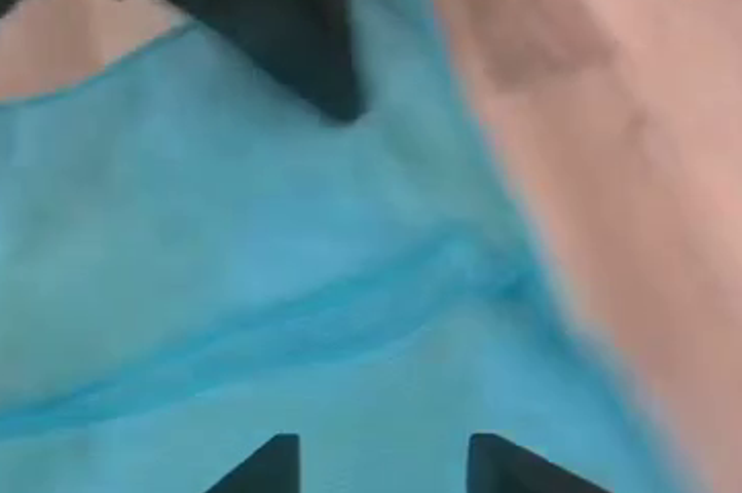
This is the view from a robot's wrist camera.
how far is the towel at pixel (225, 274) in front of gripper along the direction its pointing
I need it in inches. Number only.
4.2

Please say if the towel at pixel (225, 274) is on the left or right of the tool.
left

